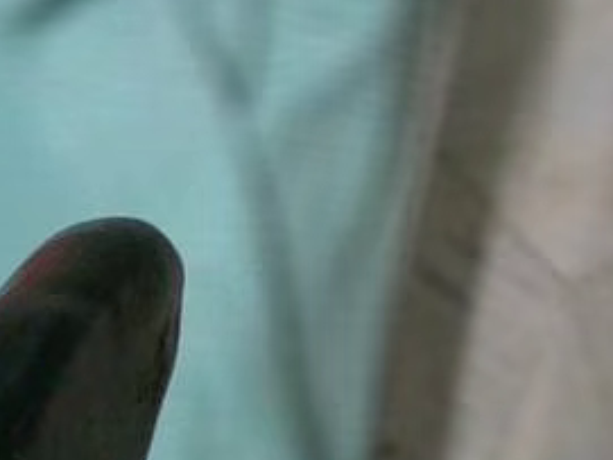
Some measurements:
**Would you say pixel (152, 245) lies more than 5.5 cm from where the camera is?**
Yes.

**is the camera less than 40 cm away from pixel (44, 26)**
Yes.

**What's the range from the camera to pixel (191, 137)? Measure in cm.**
24.0 cm.

**Less than 14 cm from the camera: is that where pixel (351, 177) is?**
No.

**what is distance of pixel (358, 96) to the camera
Measure in cm.**
24.5 cm.

